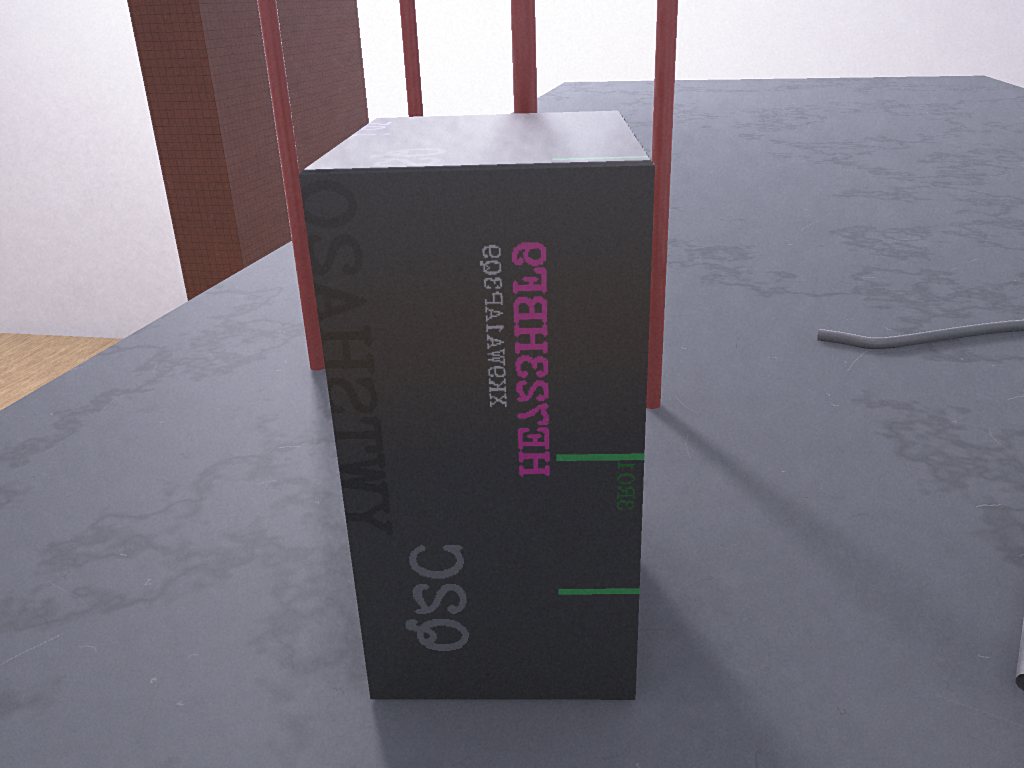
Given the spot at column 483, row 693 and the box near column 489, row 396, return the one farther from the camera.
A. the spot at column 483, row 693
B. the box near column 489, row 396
A
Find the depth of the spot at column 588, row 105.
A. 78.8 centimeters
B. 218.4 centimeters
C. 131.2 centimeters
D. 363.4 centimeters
C
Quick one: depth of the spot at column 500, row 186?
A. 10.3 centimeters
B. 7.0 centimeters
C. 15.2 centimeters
C
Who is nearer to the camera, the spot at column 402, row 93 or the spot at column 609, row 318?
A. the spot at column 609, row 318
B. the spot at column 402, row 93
A
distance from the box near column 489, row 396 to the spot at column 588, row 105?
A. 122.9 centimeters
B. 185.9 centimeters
A
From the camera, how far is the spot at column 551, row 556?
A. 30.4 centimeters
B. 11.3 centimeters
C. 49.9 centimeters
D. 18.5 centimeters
D
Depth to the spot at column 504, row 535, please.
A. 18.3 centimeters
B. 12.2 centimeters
A
